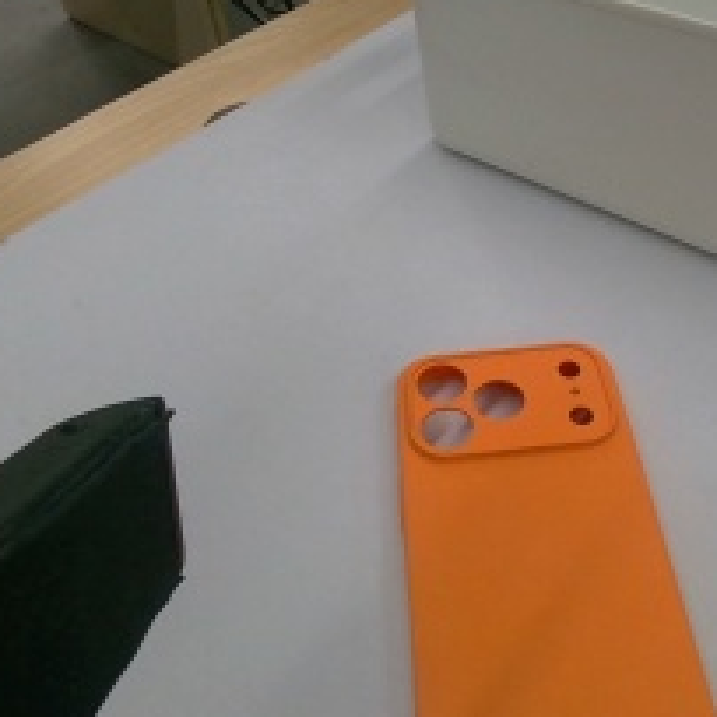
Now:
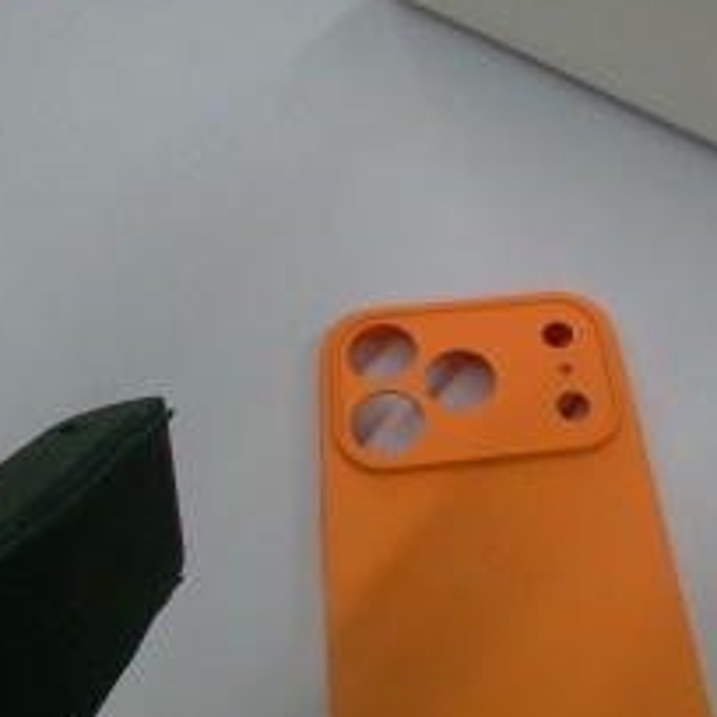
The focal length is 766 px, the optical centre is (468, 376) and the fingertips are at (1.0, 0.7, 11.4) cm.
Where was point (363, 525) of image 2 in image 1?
[432, 496]
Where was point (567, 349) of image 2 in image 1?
[576, 379]
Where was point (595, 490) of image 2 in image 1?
[599, 471]
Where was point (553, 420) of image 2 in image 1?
[567, 424]
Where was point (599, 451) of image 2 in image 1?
[601, 445]
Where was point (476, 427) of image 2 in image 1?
[511, 429]
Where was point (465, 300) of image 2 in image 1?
[501, 348]
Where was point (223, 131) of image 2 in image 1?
[317, 244]
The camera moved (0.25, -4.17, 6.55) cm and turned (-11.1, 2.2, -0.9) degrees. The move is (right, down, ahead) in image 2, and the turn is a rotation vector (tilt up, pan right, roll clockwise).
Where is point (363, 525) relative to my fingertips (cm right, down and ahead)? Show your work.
Same point in image 1: (432, 496)
Lens distortion: small
Corrected for the turn = (432, 496) rotated by (11.1, -2.2, 0.9) degrees = (402, 346)
Parallax in y = 346 - 525 = -179 px
Pixels from centre = 346 - 376 = -30 px
Depth = (focal length × move down - pixels from centre × move ahead) / parallax = (766 × (-4.17) - (-30) × 6.55) / (-179) = (-3194.22 - (-196.5)) / (-179) = -2997.72 / (-179) = 16.7 cm
Right of the camera = (x - centre x) × depth / focal length = (363 - 468) × 16.7 / 766 = -2.3 cm
Down from the camera = (y - centre y) × depth / focal length = (525 - 376) × 16.7 / 766 = 3.2 cm
Offset = (right, down, depth) - fingertips = (-2.3, 3.2, 16.7) - (1.0, 0.7, 11.4) = (-3.3, 2.5, 5.3) cm
If I closed now, would that point be between the fingertips? no
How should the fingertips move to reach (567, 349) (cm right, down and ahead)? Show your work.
Same point in image 1: (576, 379)
Lens distortion: small
Corrected for the turn = (576, 379) rotated by (11.1, -2.2, 0.9) degrees = (549, 231)
Parallax in y = 231 - 349 = -118 px
Pixels from centre = 231 - 376 = -145 px
Depth = (focal length × move down - pixels from centre × move ahead) / parallax = (766 × (-4.17) - (-145) × 6.55) / (-118) = (-3194.22 - (-949.75)) / (-118) = -2244.47 / (-118) = 19.0 cm
Right of the camera = (x - centre x) × depth / focal length = (567 - 468) × 19.0 / 766 = 2.5 cm
Down from the camera = (y - centre y) × depth / focal length = (349 - 376) × 19.0 / 766 = -0.7 cm
Offset = (right, down, depth) - fingertips = (2.5, -0.7, 19.0) - (1.0, 0.7, 11.4) = (1.5, -1.4, 7.6) cm
If I closed now, would that point be between the fingertips? no
